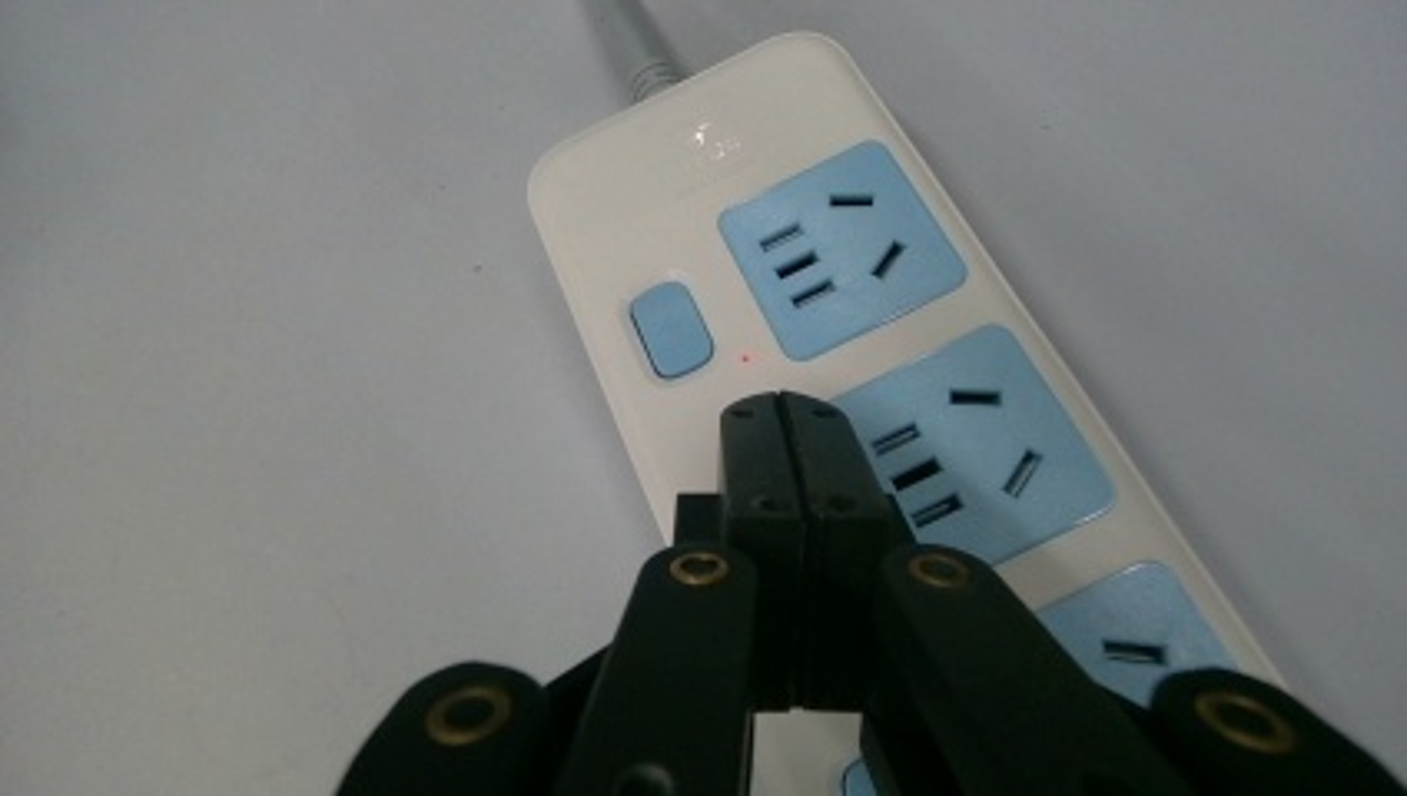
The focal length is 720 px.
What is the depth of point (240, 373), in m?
0.176
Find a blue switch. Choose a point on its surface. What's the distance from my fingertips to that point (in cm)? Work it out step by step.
Where the fingertips would meet: at (758, 453), depth: about 11.2 cm
Blue switch: at (671, 326), depth: about 12.8 cm
Forward = object depth - fingertip depth = 12.8 - 11.2 = 1.6 cm
Right of the fingertips: about -1.4 cm
Down from the fingertips: about -2.1 cm
Distance = sqrt(forward^2 + right^2 + down^2) = sqrt(1.6^2 + (-1.4)^2 + (-2.1)^2) = 3.0 cm
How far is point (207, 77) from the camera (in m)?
0.213
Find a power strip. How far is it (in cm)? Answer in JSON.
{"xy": [774, 263], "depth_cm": 12.8}
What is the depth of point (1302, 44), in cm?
15.2
